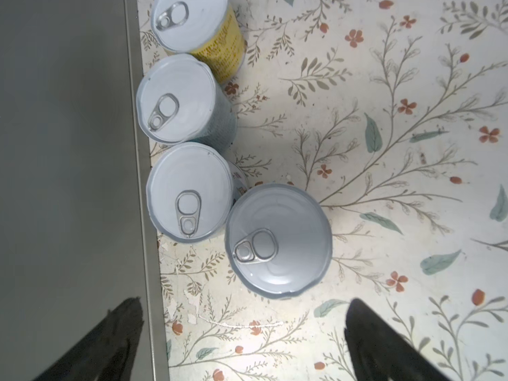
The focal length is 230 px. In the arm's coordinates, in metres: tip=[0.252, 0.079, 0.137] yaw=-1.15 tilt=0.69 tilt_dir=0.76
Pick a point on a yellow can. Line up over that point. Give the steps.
Yellow can: at (195, 27)
Spot straight below the gripper: (267, 275)
Offset right in the image ≈ -0.057 m
Offset up in the image ≈ 0.191 m
Image right, in the arm's axes = (cos(yaw), sin(yaw)) = (cos(-1.15), sin(-1.15)) = (0.408, -0.913)
Image up, in the arm's axes = (-sin(yaw), cos(yaw)) = (0.913, 0.408)
Move = offset right × image right + offset up × image up = -0.057 × (0.408, -0.913) + 0.191 × (0.913, 0.408) = (0.151, 0.130) m
Goal = tip + move = (0.252, 0.079) + (0.151, 0.130) = (0.403, 0.209) m
Length of the move = √(0.151² + 0.130²) = 0.199 m
Lined up already (within 0.02 m)? 0.199 ≥ 0.02, so no
